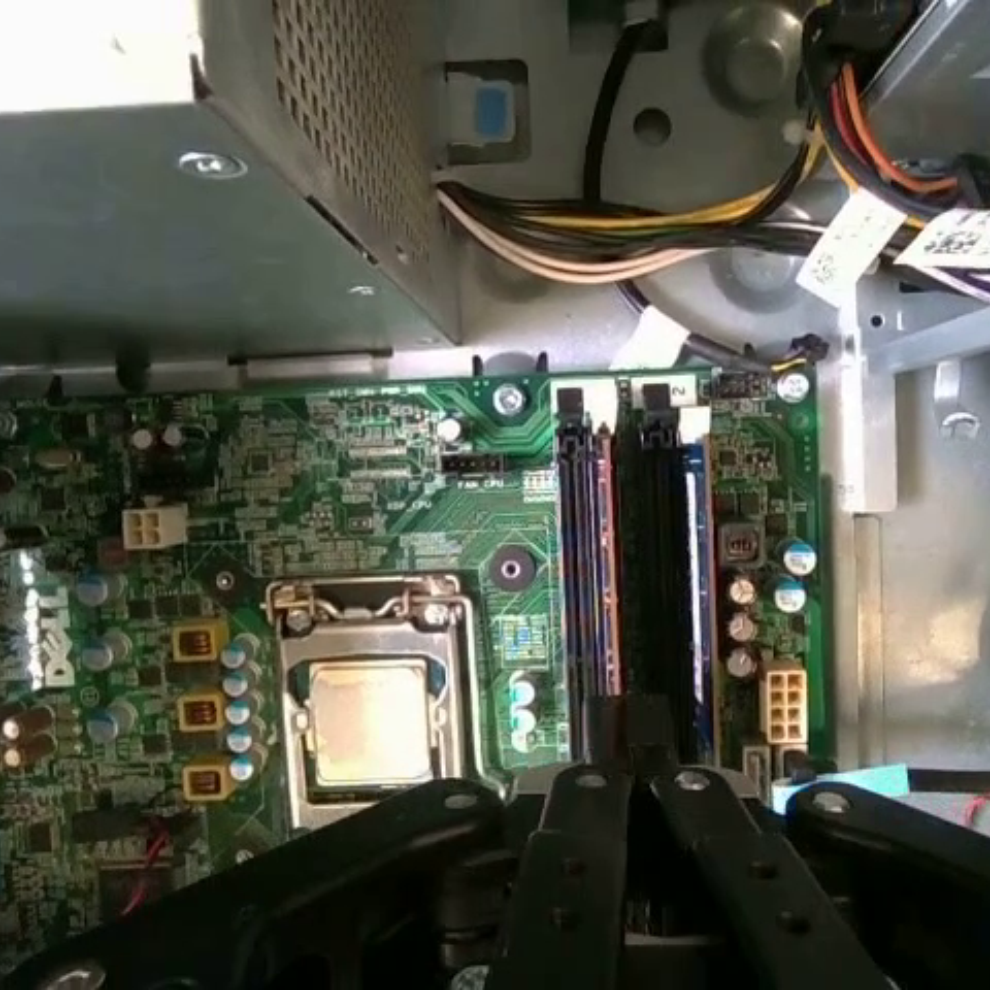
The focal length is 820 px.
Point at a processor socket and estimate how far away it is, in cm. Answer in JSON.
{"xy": [380, 691], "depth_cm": 20.8}
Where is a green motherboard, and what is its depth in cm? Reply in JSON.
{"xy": [234, 617], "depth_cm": 21.2}
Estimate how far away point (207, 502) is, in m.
0.210
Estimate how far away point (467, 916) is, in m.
0.108
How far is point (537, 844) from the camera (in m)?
0.096
